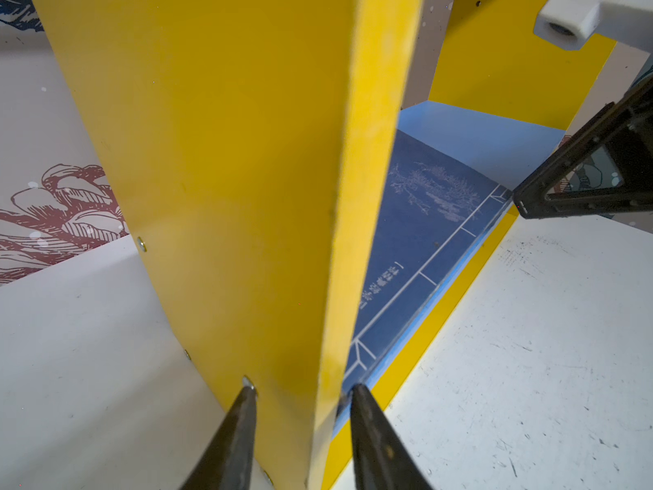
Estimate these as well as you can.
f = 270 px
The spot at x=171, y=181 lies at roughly 85 mm from the camera.
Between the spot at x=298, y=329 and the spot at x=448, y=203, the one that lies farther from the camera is the spot at x=448, y=203.
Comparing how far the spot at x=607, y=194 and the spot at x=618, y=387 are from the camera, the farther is the spot at x=618, y=387.
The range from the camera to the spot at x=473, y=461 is 234 mm.
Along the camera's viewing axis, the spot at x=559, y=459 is 243 mm out.
